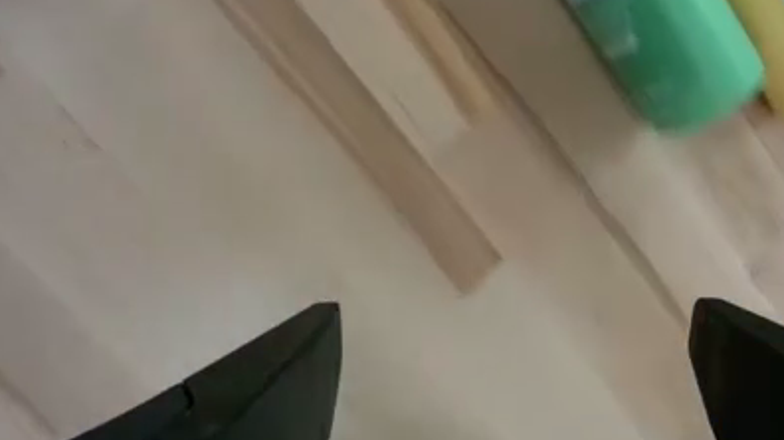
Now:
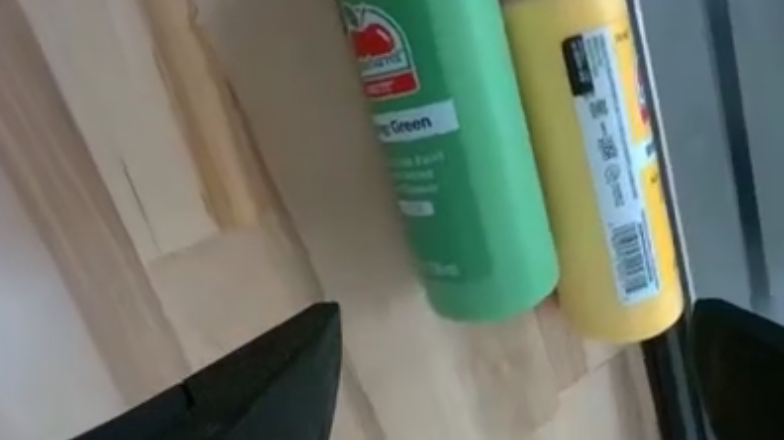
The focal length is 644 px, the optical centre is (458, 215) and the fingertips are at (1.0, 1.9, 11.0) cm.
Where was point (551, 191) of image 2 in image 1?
out of view
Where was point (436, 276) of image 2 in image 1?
[655, 99]
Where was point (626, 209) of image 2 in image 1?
out of view
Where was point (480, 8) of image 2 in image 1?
out of view
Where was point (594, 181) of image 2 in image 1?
out of view
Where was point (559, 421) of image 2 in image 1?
out of view
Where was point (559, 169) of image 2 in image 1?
out of view
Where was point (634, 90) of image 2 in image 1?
out of view
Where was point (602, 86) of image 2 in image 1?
out of view
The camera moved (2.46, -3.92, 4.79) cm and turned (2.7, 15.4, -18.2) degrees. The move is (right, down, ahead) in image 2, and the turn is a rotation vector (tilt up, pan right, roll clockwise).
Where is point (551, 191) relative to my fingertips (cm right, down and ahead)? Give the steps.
In image 1: out of view, so can't triangulate
Depth ~ 23.5 cm
Right of the camera = (x - centre x) * depth / focal length = (551 - 458) * 23.5 / 644 = 3.4 cm
Down from the camera = (y - centre y) * depth / focal length = (191 - 215) * 23.5 / 644 = -0.9 cm
From the fingertips = (right, down, depth) - fingertips = (3.4, -0.9, 23.5) - (1.0, 1.9, 11.0) = (2.4, -2.8, 12.5) cm
Would closing now pinch that exact spot? no
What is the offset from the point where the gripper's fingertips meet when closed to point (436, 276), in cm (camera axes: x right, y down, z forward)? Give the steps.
In image 1: (655, 99)
Lens distortion: small
Corrected for the turn = (655, 99) rotated by (-2.7, -15.4, 18.2) degrees = (498, 172)
Disparity in y = 172 - 276 = -104 px
Pixels from centre = 172 - 215 = -43 px
Depth = (focal length * move down - pixels from centre * move ahead) / disparity = (644 * (-3.92) - (-43) * 4.79) / (-104) = (-2524.48 - (-205.97)) / (-104) = -2318.51 / (-104) = 22.3 cm
Right of the camera = (x - centre x) * depth / focal length = (436 - 458) * 22.3 / 644 = -0.8 cm
Down from the camera = (y - centre y) * depth / focal length = (276 - 215) * 22.3 / 644 = 2.1 cm
From the fingertips = (right, down, depth) - fingertips = (-0.8, 2.1, 22.3) - (1.0, 1.9, 11.0) = (-1.8, 0.2, 11.3) cm
Would closing now pinch that exact spot? no
